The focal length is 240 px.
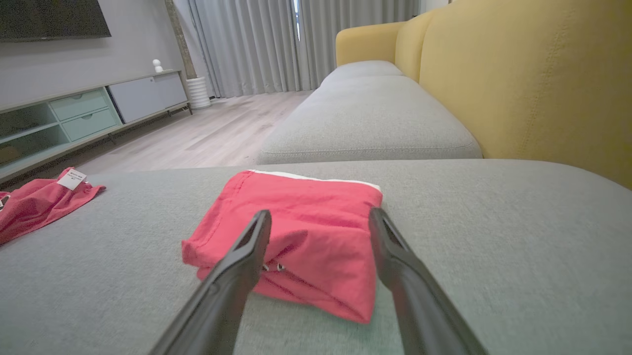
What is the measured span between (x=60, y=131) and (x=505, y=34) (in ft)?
8.11

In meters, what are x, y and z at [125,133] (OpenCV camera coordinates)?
(-1.947, -0.646, 2.430)

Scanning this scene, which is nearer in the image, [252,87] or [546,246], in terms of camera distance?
[546,246]

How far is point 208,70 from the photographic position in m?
3.62

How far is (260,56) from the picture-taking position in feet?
11.23

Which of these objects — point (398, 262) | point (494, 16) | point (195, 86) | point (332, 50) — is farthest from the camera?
point (332, 50)

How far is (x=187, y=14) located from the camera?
3.23 m

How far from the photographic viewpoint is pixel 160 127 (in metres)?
2.47

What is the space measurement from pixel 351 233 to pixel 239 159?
1449 mm

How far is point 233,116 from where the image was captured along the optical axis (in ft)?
8.42

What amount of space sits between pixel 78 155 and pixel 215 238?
267.9 centimetres

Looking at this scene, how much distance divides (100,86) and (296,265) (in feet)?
8.34

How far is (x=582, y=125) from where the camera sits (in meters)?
0.41

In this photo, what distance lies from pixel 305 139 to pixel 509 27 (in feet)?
1.62

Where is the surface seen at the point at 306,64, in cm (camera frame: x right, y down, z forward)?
(-14.1, -185.7, 337.7)

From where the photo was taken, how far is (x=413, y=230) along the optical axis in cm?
24.1

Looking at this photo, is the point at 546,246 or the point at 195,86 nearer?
the point at 546,246

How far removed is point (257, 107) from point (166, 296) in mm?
2883

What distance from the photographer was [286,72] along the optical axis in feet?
11.41

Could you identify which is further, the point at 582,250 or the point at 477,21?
the point at 477,21

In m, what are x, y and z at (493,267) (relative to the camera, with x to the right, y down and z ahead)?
(0.145, 0.058, 0.196)

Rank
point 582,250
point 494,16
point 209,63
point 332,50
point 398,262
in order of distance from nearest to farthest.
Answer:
point 398,262, point 582,250, point 494,16, point 332,50, point 209,63

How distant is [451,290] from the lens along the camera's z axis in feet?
0.60
